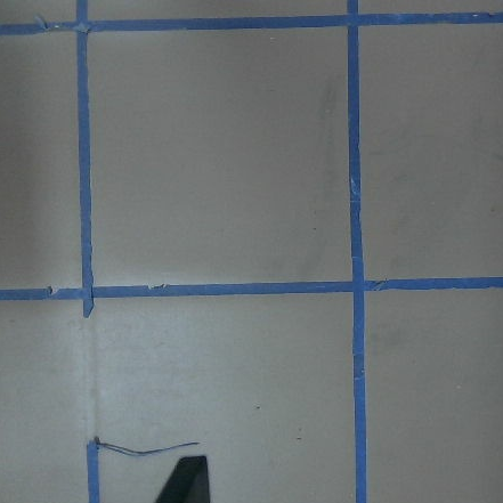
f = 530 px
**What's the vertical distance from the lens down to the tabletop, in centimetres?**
The camera is at 48.5 cm.

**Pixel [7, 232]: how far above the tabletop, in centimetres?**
It's 0.0 cm up.

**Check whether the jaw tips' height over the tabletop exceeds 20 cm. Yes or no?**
Yes.

